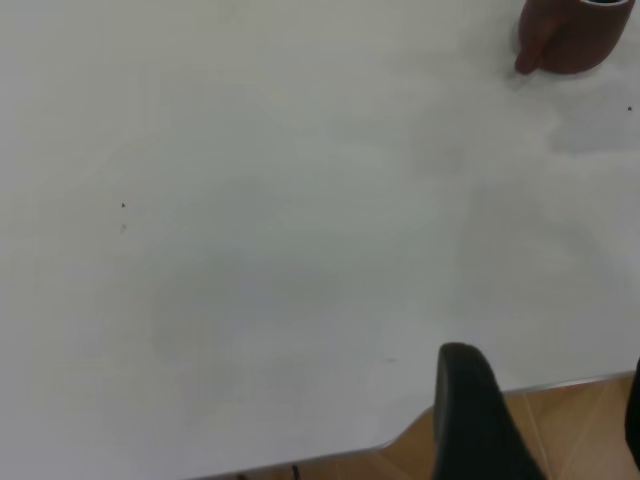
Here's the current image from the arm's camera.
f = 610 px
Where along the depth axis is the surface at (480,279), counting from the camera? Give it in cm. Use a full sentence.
From the viewpoint of this photo, the surface at (480,279) is 50.9 cm away.
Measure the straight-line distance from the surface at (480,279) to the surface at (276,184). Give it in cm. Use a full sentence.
The estimated distance from the surface at (276,184) to the surface at (480,279) is 19.4 cm.
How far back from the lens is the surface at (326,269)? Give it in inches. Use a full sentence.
The range from the camera to the surface at (326,269) is 20.1 in.
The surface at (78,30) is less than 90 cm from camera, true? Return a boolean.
True
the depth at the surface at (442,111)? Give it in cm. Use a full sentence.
The distance from the camera to the surface at (442,111) is 58.1 cm.
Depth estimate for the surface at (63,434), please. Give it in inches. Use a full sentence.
The estimated depth of the surface at (63,434) from the camera is 17.8 in.
